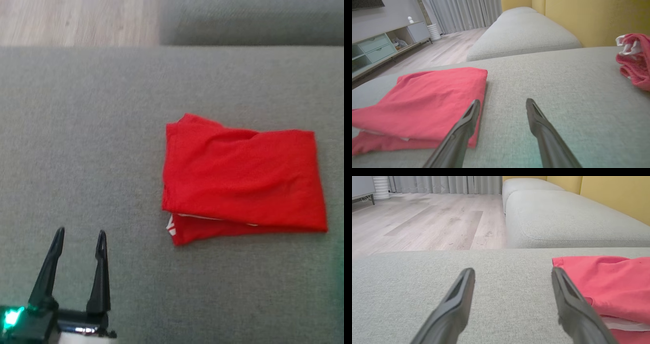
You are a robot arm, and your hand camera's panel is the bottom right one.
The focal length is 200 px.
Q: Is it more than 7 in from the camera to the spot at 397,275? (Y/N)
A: Y.
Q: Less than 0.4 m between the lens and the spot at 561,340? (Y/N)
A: Y.
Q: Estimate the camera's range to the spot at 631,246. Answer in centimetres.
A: The depth is 64 cm.
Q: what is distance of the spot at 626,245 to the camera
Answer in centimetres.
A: Looks like 64 cm.
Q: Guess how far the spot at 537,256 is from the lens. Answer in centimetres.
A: The camera is 41 cm from the spot at 537,256.
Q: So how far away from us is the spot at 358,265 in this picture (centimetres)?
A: Close to 42 cm.
